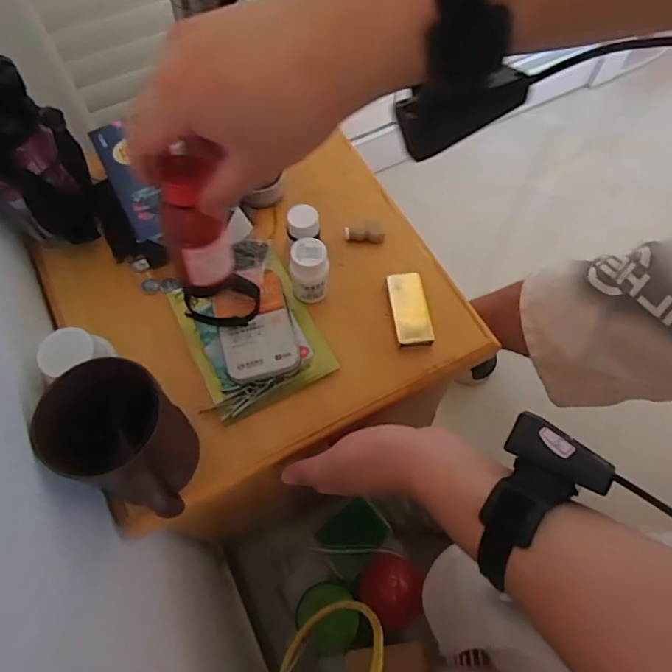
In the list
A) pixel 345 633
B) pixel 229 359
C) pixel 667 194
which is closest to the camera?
pixel 229 359

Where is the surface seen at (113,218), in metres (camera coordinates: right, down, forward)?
(-0.233, -0.123, 0.540)

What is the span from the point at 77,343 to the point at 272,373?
0.154 metres

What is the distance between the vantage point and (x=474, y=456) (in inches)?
15.22

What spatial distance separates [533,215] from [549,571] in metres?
1.026

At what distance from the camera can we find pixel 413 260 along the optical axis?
0.519m

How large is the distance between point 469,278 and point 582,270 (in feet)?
1.718

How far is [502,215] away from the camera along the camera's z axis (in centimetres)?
119.8

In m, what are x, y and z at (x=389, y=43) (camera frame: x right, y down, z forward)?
(0.023, -0.128, 0.227)

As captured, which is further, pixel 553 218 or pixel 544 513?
pixel 553 218

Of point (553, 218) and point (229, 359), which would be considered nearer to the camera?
point (229, 359)

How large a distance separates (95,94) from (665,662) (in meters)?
0.913

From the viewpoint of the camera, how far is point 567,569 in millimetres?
306

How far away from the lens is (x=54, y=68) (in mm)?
725

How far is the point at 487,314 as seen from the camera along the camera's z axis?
0.828 meters

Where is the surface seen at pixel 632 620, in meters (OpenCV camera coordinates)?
(0.161, 0.154, 0.279)

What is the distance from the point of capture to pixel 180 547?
59.7cm

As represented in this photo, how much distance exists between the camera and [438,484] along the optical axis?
36.6 cm

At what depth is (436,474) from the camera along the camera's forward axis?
37.1 cm

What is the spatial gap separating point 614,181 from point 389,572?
0.983 metres

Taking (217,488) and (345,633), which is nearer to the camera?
(217,488)

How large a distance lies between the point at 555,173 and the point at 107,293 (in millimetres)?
1046

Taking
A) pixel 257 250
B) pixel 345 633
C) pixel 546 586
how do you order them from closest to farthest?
pixel 546 586, pixel 257 250, pixel 345 633
